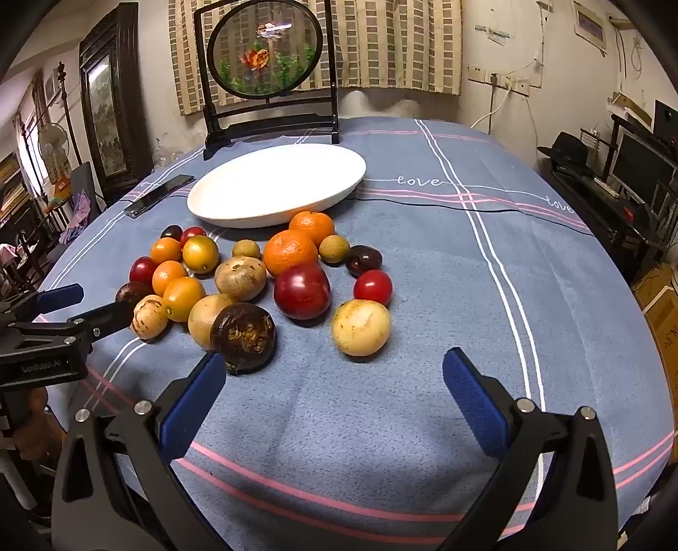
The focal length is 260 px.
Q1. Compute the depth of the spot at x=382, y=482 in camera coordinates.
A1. About 10.1 cm from the camera.

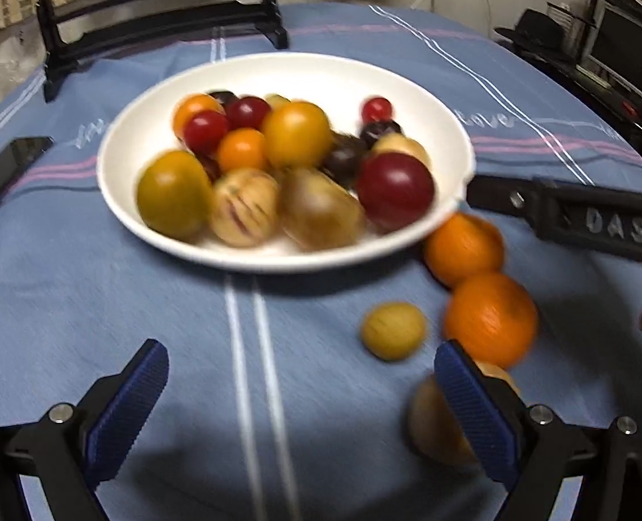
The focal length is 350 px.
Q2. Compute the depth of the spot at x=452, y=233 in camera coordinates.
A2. About 16.7 cm from the camera.

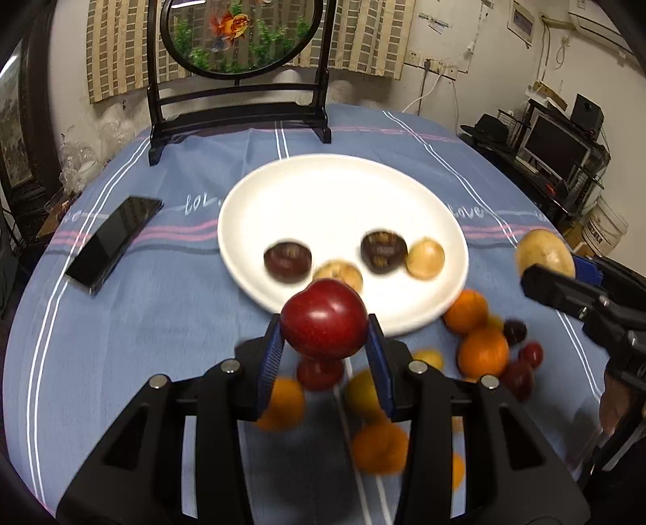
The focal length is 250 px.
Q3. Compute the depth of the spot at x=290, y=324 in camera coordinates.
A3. About 10.0 cm from the camera.

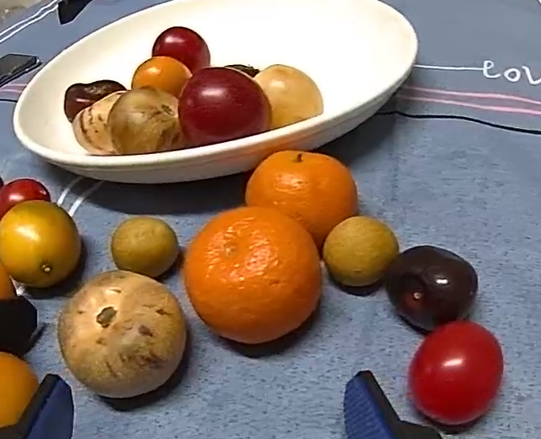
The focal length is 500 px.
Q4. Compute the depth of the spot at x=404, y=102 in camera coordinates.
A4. About 27.5 cm from the camera.

